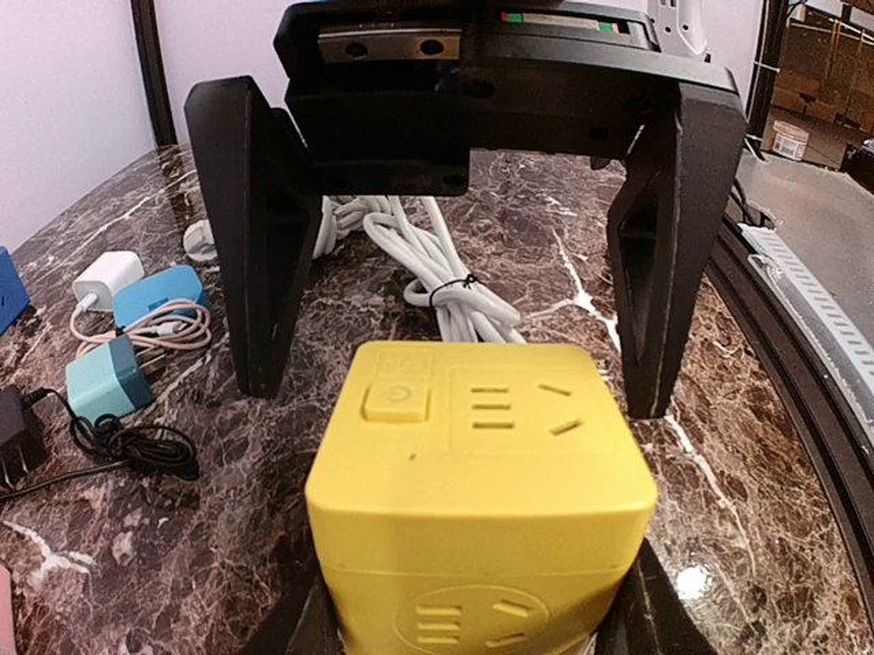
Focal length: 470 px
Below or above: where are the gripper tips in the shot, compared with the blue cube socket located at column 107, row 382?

below

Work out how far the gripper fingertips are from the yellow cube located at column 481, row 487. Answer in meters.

0.036 meters

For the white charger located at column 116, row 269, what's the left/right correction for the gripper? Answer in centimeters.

left: 23.0 centimeters

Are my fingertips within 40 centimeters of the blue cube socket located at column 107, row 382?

yes

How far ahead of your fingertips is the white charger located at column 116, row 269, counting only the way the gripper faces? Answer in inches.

8.6 inches

